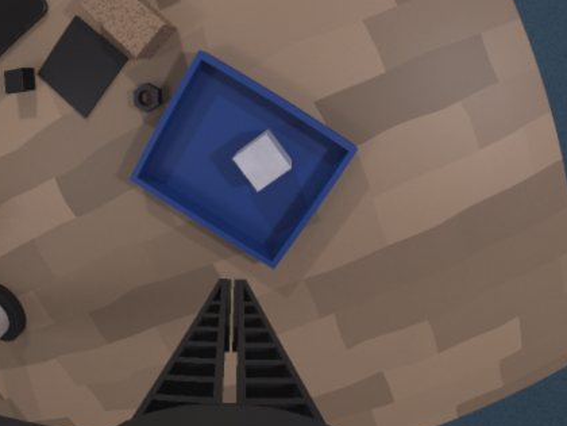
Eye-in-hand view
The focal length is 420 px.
Depth estimate for the tray located at (209, 173), please. Report lengths in cm. No need to be exact. Reply in plain English. -> Approximately 41 centimeters.
How much distance separates the camera from the cube located at (262, 160)? Report lengths in cm. No need to be exact. Reply in plain English. -> The cube located at (262, 160) sits about 37 centimeters away.
Give the 3D distance separating the spot at pixel (161, 272) and the tray located at (209, 173). Report lengths in cm. No need to be exact. Reply in plain English. -> Somewhere around 13 centimeters.
